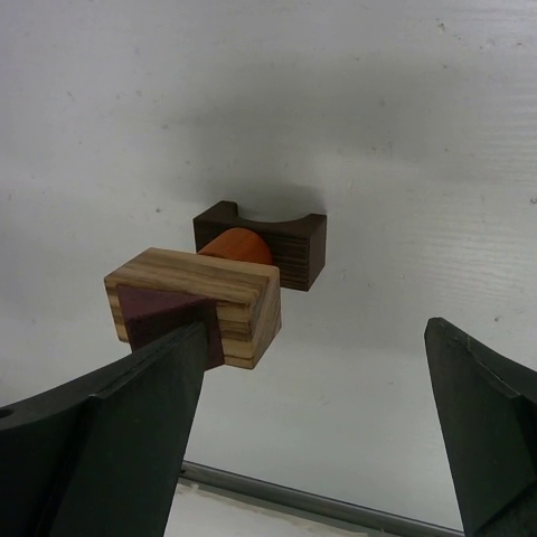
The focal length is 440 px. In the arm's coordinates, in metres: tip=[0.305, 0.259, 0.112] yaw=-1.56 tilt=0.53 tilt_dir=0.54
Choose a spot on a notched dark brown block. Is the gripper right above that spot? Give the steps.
Notched dark brown block: pixel (298, 241)
Spot straight below the gripper: (368, 243)
Offset right in the image ≈ -0.026 m
Offset up in the image ≈ 0.009 m
Image right, in the arm's axes = (cos(yaw), sin(yaw)) = (cos(-1.56), sin(-1.56)) = (0.011, -1.000)
Image up, in the arm's axes = (-sin(yaw), cos(yaw)) = (1.000, 0.011)
Move = offset right × image right + offset up × image up = -0.026 × (0.011, -1.000) + 0.009 × (1.000, 0.011) = (0.009, 0.026) m
Target = tip + move = (0.305, 0.259) + (0.009, 0.026) = (0.314, 0.285) m
Distance to move = √(0.009² + 0.026²) = 0.028 m
Lined up (within 0.02 m)? 0.028 ≥ 0.02, so no
